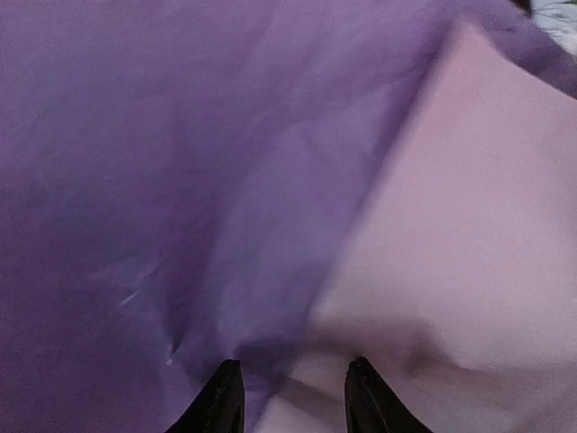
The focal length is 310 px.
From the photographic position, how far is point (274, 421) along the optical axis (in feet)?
0.330

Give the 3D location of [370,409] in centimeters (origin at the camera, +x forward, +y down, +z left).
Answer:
(6.7, 5.1, -2.1)

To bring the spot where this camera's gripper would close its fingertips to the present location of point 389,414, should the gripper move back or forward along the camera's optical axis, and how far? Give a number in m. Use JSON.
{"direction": "back", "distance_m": 0.034}

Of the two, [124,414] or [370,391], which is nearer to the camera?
[370,391]

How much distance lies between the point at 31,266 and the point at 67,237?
0.021m

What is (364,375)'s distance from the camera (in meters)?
0.078

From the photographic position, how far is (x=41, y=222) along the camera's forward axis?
9.5cm

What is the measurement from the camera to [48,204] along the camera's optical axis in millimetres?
96

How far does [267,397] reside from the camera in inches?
4.05

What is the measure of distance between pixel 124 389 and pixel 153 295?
4.9cm

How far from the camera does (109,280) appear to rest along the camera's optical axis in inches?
4.29

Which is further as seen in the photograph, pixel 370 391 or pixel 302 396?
pixel 302 396

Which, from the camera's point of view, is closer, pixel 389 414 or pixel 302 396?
pixel 389 414

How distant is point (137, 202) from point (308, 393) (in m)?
0.094

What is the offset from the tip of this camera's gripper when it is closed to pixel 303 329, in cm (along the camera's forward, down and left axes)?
(1.4, -1.0, -0.4)

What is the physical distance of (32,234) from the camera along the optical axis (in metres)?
0.094

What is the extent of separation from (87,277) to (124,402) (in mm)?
60

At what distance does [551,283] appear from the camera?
0.292 feet

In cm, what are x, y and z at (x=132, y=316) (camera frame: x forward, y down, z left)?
(11.2, 4.2, 6.5)

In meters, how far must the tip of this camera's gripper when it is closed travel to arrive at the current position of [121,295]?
0.076

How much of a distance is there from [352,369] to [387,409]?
26mm

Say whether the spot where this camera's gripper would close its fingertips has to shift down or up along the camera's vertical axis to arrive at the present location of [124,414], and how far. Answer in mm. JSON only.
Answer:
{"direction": "down", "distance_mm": 39}

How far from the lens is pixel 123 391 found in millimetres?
107

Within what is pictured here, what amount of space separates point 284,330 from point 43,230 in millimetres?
104

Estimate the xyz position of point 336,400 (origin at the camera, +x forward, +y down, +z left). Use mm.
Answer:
(95, 67, -17)
